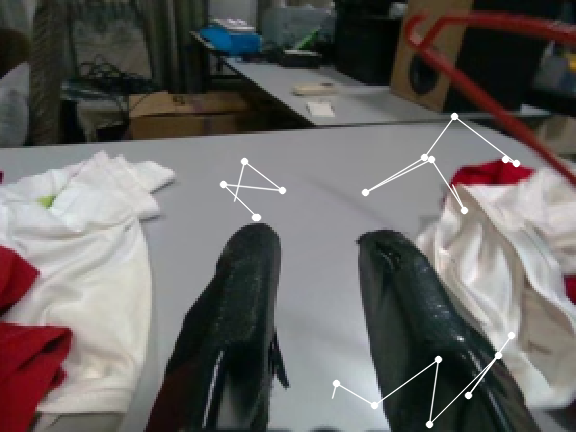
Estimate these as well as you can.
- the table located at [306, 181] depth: 50.8 cm.
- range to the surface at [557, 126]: 102.0 cm.
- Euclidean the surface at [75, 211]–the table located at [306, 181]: 28.1 cm.
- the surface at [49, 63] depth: 106.4 cm.
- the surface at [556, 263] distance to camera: 28.1 cm.
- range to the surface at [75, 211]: 36.9 cm.
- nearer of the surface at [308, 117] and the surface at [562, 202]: The surface at [562, 202].
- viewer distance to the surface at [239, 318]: 6.1 cm.
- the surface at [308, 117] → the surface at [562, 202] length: 51.2 cm.
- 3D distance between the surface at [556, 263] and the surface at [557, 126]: 96.1 cm.
